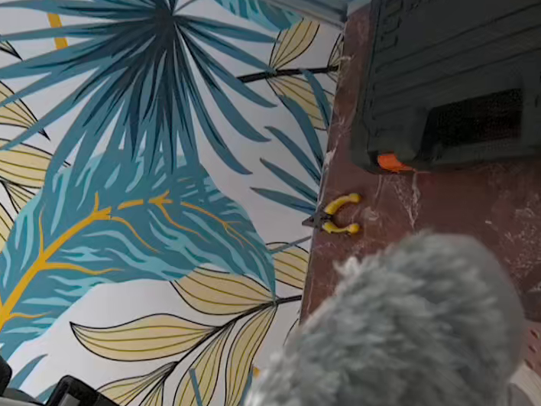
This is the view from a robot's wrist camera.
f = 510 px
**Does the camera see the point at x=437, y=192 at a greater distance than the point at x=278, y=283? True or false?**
false

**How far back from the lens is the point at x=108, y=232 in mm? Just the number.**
755

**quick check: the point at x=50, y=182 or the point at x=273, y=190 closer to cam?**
point at x=50, y=182

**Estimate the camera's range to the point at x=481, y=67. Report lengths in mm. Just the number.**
457

